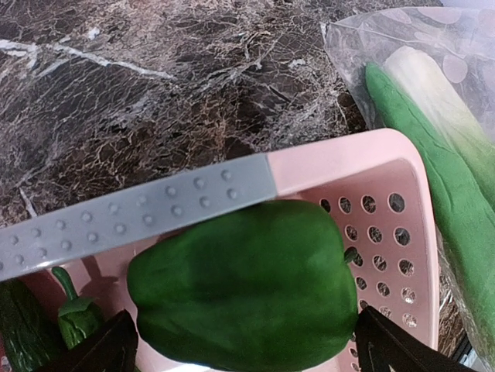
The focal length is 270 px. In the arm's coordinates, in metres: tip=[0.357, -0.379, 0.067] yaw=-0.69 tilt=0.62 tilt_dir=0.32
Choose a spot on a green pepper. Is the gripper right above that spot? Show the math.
Green pepper: at (250, 292)
Going straight down, the gripper lands at: (247, 327)
Gap right in the picture ≈ -0.004 m
Gap up in the picture ≈ 0.019 m
Picture right, in the arm's axes = (cos(yaw), sin(yaw)) = (cos(-0.69), sin(-0.69)) = (0.771, -0.637)
Picture up, in the arm's axes = (-sin(yaw), cos(yaw)) = (0.637, 0.771)
Move = gap right · picture right + gap up · picture up = -0.004 · (0.771, -0.637) + 0.019 · (0.637, 0.771) = (0.009, 0.017) m
New position = tip + move = (0.357, -0.379) + (0.009, 0.017) = (0.366, -0.362) m
Length of the move = √(0.009² + 0.017²) = 0.019 m
Lined up (within 0.02 m)? 0.019 < 0.02, so yes
